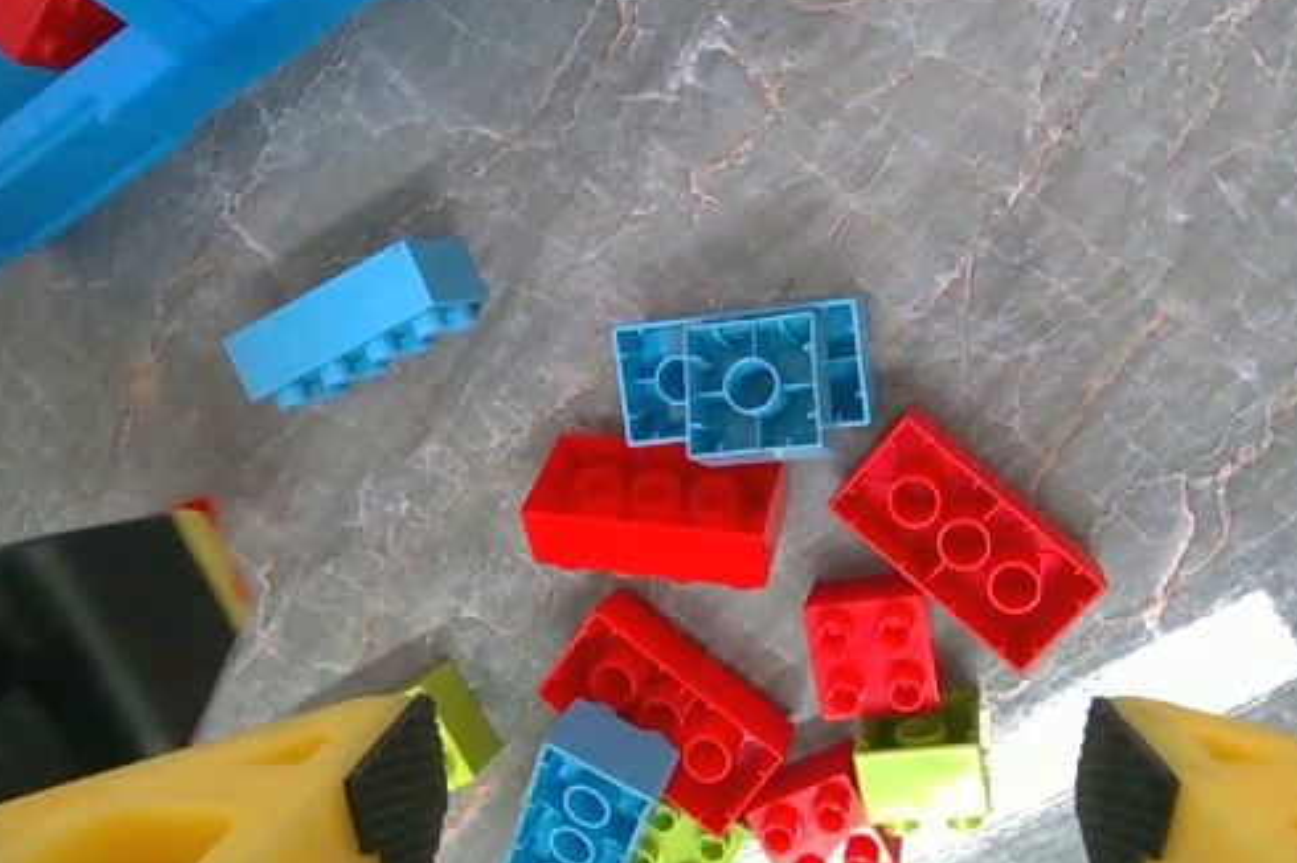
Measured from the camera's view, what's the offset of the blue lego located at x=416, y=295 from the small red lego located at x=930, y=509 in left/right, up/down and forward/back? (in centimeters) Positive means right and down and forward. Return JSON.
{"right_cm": -13.3, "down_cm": -5.5, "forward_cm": 0.9}
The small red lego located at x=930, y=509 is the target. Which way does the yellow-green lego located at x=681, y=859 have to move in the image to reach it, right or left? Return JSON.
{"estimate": "right"}
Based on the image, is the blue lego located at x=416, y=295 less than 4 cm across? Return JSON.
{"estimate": true}
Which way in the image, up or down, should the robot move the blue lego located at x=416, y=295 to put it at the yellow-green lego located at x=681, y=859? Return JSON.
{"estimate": "down"}
